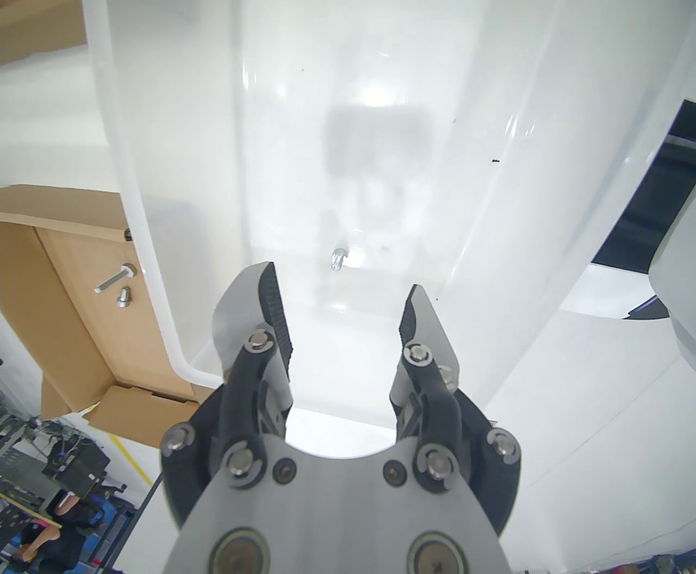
Based on this photo, what's the distance between the spot at pixel (273, 366) and the short bolt at (124, 297), in m? Just the number.
=> 0.288
Which one's further back, the spot at pixel (180, 262) or the long bolt at (115, 278)?
=> long bolt at (115, 278)
Tell me the distance between the spot at pixel (240, 319) and the long bolt at (115, 278). (Unit: m) Just the number.
=> 0.238
How far is it from the spot at pixel (556, 467) over to the spot at pixel (594, 454), in m? Just the number.
=> 0.234
Work out how far the spot at pixel (99, 420) is from the camera's viewpoint. (Unit: m) Just the number.
=> 0.352
